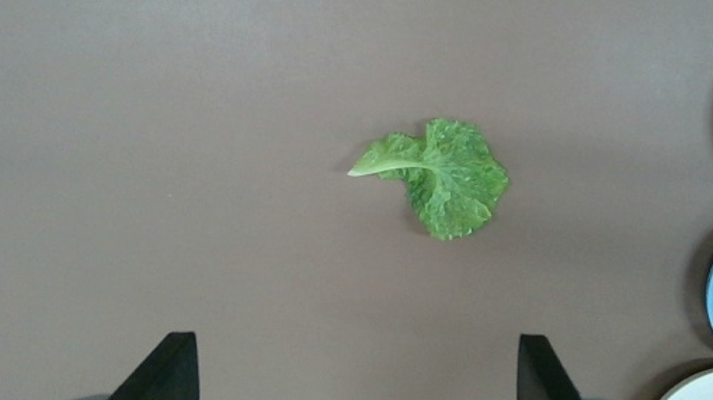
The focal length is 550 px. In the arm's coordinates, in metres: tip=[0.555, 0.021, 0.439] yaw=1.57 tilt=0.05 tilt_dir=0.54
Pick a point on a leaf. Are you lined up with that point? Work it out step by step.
Leaf: at (454, 178)
Going straight down, the gripper lands at: (372, 165)
Error right in the image ≈ 0.089 m
Error up in the image ≈ -0.016 m
Image right, in the arm's axes = (cos(yaw), sin(yaw)) = (cos(1.57), sin(1.57)) = (0.001, 1.000)
Image up, in the arm's axes = (-sin(yaw), cos(yaw)) = (-1.000, 0.001)
Move = error right × image right + error up × image up = 0.089 × (0.001, 1.000) + (-0.016) × (-1.000, 0.001) = (0.016, 0.089) m
New position = tip + move = (0.555, 0.021) + (0.016, 0.089) = (0.571, 0.110) m
Length of the move = √(0.016² + 0.089²) = 0.090 m
Lined up (within 0.02 m)? 0.090 ≥ 0.02, so no
